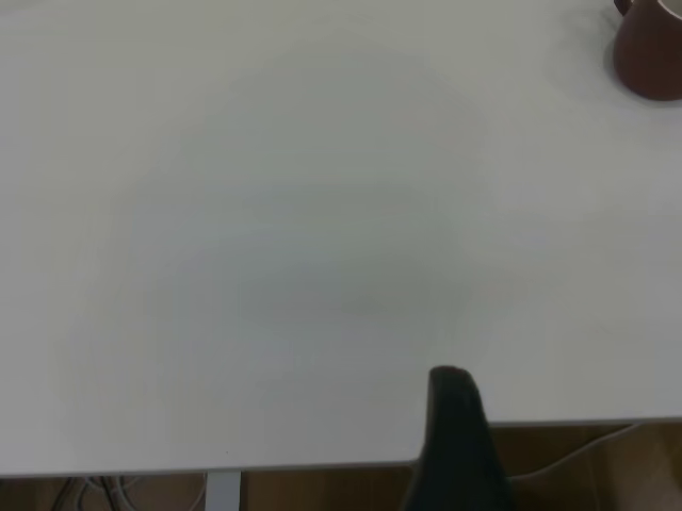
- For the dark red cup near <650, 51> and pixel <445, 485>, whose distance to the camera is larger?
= dark red cup near <650, 51>
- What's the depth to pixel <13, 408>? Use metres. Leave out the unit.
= 0.479
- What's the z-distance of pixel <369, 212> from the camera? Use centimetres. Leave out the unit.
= 53.7
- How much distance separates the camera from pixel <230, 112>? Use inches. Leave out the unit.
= 22.8
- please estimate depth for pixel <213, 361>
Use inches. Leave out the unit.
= 19.3
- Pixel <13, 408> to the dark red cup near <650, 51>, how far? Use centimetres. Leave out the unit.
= 56.0
